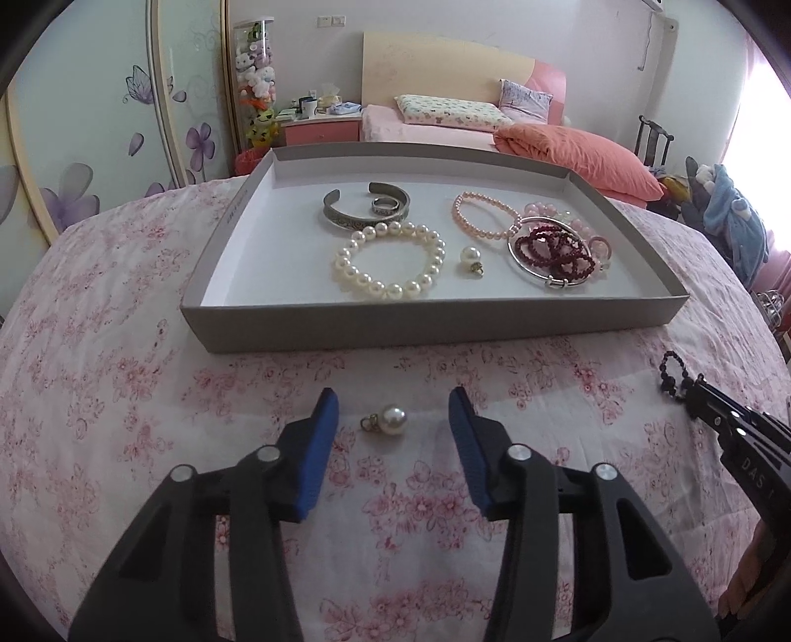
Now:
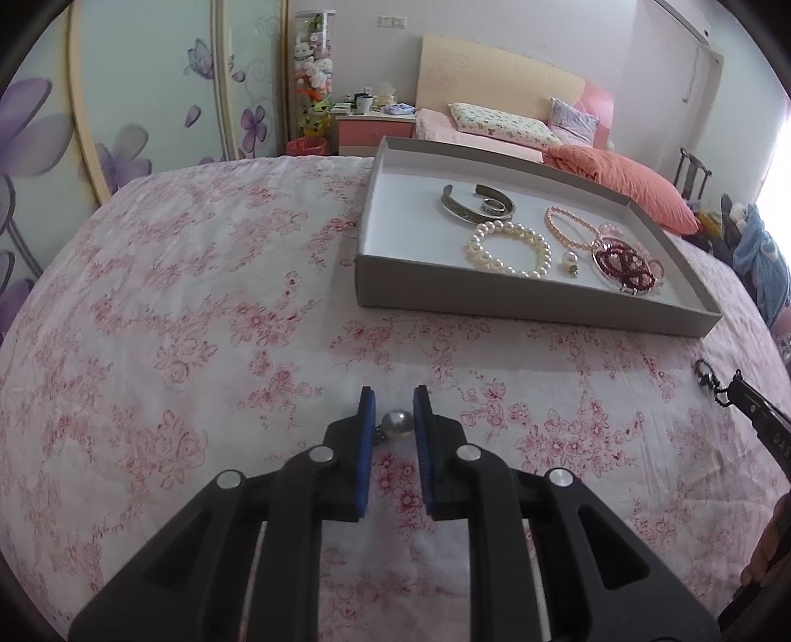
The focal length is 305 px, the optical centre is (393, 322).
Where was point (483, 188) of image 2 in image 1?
[377, 186]
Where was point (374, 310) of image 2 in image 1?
[223, 356]
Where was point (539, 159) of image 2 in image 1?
[489, 142]
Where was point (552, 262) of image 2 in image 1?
[447, 263]
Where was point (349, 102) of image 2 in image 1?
[294, 108]
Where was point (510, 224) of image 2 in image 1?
[397, 225]
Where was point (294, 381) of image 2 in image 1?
[153, 435]
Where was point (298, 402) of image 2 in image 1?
[155, 457]
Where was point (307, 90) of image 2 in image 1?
[251, 101]
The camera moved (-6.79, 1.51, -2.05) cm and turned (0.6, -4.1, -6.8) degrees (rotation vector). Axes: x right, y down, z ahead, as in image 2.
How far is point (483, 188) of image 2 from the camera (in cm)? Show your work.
Same point in image 1: (377, 186)
Lens distortion: too large to triangulate
Depth by eye ≈ 26.1 cm
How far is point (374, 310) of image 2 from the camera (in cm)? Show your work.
Same point in image 1: (223, 356)
Lens distortion: too large to triangulate
Depth by eye ≈ 16.3 cm
